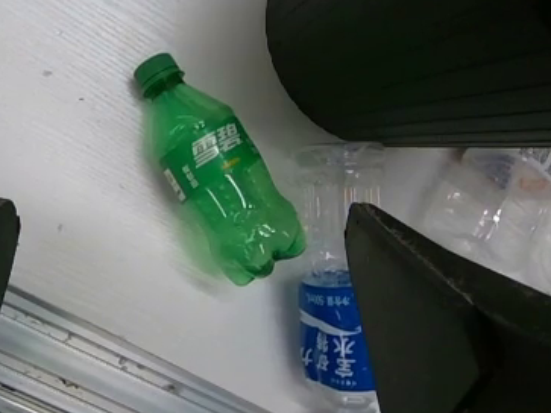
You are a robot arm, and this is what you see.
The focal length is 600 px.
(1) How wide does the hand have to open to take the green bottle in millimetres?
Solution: 58 millimeters
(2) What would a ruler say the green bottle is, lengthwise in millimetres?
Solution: 154 millimeters
